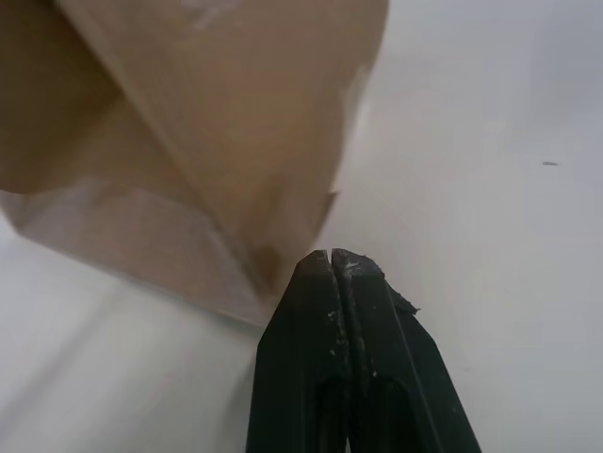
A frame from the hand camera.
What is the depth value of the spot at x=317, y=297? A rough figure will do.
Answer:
Roughly 7 centimetres.
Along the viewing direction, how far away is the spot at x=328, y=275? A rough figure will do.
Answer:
That's 8 centimetres.
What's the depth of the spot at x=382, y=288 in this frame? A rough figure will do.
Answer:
Roughly 7 centimetres.
